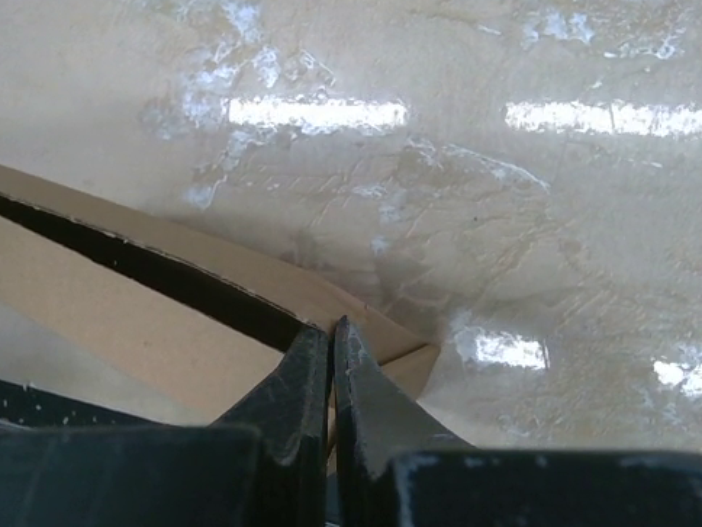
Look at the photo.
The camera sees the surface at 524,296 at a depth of 26.5cm.
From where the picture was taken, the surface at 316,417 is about 8.6cm away.
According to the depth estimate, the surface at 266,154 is 30.7cm from the camera.
